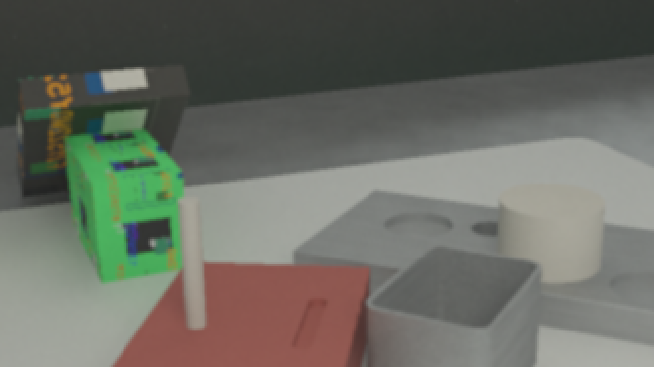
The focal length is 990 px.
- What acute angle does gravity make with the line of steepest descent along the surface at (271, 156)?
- About 90°.
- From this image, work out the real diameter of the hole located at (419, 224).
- About 3 cm.
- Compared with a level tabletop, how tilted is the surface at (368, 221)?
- About 0°.
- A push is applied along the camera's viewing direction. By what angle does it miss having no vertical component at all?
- About 19°.
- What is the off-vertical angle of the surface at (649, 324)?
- About 0°.
